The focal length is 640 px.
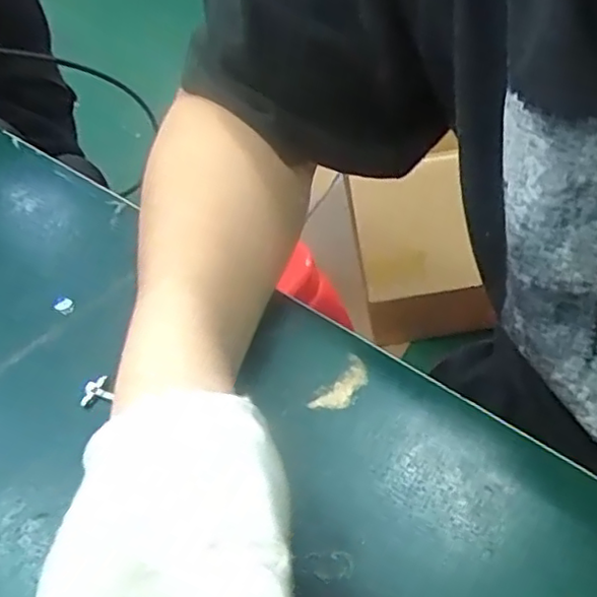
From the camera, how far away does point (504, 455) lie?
0.275m

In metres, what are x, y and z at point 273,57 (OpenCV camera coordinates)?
(-0.009, -0.116, 0.333)

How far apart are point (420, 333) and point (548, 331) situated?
3.264 feet

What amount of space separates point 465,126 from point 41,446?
0.250 meters

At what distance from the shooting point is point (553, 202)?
0.820 feet

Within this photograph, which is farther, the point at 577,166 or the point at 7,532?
the point at 7,532

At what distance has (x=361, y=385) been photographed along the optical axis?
31.2 cm

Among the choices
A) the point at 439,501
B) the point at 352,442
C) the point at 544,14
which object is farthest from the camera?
the point at 352,442

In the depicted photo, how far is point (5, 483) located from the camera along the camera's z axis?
1.019 feet

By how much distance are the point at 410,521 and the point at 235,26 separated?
248mm

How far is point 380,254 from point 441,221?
12.0cm

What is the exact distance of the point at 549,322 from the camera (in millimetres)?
280

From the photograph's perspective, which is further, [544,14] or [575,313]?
[575,313]

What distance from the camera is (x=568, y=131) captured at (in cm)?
23.5

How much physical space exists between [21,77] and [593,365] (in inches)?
33.60

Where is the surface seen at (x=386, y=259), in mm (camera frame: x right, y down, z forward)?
(145, -59, 1013)

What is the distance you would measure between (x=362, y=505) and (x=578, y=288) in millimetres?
133

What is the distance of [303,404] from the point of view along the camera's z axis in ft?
1.011

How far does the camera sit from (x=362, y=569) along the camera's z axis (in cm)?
24.7

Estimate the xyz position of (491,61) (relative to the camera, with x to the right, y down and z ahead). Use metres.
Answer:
(0.079, -0.094, 0.259)

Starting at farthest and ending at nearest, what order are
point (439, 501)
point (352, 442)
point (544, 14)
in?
point (352, 442)
point (439, 501)
point (544, 14)

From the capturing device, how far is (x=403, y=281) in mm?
1024

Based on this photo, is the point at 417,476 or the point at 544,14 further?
the point at 417,476
